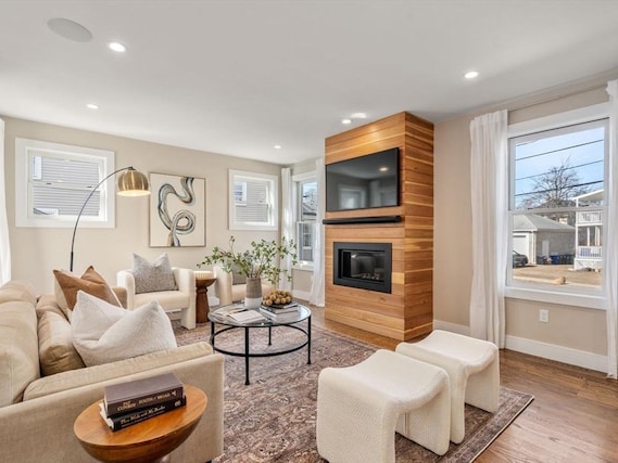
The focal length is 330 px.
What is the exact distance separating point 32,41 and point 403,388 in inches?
130

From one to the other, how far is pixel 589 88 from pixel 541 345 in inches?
95.4

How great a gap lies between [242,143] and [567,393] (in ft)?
15.2

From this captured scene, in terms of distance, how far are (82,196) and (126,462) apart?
4.25 m

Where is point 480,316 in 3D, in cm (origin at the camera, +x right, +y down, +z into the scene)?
(184, 91, 353)

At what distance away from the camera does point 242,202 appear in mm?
5955

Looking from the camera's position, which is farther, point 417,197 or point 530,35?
point 417,197

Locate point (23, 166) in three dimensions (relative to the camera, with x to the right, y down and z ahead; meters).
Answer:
(-3.38, -0.77, 3.87)

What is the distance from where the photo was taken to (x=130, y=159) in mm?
4620

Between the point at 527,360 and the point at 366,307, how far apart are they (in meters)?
1.69

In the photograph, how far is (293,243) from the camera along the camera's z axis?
616 centimetres

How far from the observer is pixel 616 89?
2.71 metres

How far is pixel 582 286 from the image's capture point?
3056 mm

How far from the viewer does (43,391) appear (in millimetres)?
1193

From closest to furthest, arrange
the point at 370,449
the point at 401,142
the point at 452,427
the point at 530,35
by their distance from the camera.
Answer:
the point at 370,449 < the point at 452,427 < the point at 530,35 < the point at 401,142

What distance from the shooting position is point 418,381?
1.75 m

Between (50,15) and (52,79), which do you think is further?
(52,79)

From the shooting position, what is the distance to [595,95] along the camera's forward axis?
2.93 meters

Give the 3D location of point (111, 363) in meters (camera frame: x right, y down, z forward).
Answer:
(-0.85, 0.57, 1.41)

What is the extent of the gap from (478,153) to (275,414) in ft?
10.6

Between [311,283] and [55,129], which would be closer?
[55,129]

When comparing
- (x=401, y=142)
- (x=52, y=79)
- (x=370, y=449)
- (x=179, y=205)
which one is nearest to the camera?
(x=370, y=449)

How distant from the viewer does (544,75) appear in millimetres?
2846
